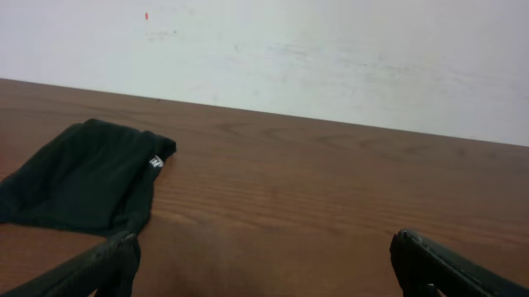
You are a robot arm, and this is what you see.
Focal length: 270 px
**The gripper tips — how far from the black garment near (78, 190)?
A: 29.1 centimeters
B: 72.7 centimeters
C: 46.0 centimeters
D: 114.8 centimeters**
A

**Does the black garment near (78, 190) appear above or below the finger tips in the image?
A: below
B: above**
B

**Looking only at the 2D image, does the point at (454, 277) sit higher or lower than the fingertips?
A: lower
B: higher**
A

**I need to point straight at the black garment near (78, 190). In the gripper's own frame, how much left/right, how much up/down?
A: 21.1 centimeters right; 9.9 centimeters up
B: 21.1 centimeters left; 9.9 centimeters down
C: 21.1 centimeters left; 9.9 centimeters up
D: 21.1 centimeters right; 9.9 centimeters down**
B

